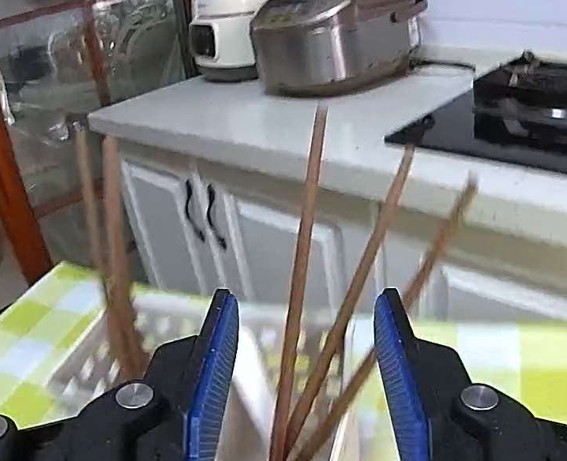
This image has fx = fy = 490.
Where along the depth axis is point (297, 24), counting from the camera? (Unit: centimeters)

About 78.0 centimeters.

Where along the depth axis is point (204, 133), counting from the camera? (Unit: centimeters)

About 77.1 centimeters.

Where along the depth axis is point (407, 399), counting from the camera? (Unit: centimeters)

About 8.5 centimeters.

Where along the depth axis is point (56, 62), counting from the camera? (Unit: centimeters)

About 111.4 centimeters.

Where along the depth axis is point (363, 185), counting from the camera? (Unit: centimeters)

About 56.0 centimeters.

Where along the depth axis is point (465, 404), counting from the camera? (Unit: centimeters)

About 7.7 centimeters.

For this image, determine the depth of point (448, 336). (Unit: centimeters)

About 41.7 centimeters.

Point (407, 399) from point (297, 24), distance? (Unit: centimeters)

About 79.3 centimeters.

